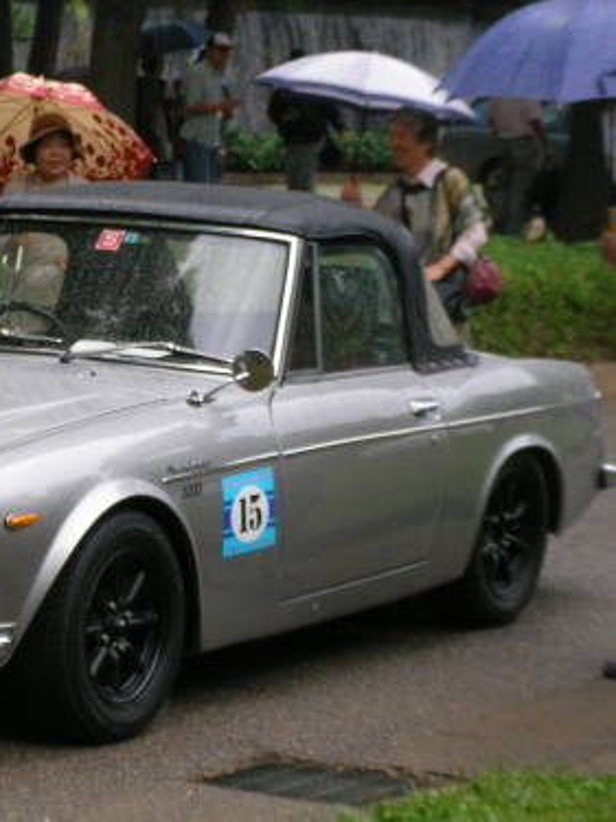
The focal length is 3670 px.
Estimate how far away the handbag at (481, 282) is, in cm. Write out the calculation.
Edge pixels: (481, 254), (481, 305)
Physical span ≈ 17.8 cm
Span in pixels = 305 − 254 = 51 px
Depth = focal length × physical span / span in pixels = 3670 × 17.8 / 51 = 1280.9 cm
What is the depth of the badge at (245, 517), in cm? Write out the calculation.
Edge pixels: (249, 471), (249, 552)
Physical span ≈ 20.7 cm
Span in pixels = 552 − 471 = 81 px
Depth = focal length × physical span / span in pixels = 3670 × 20.7 / 81 = 937.9 cm
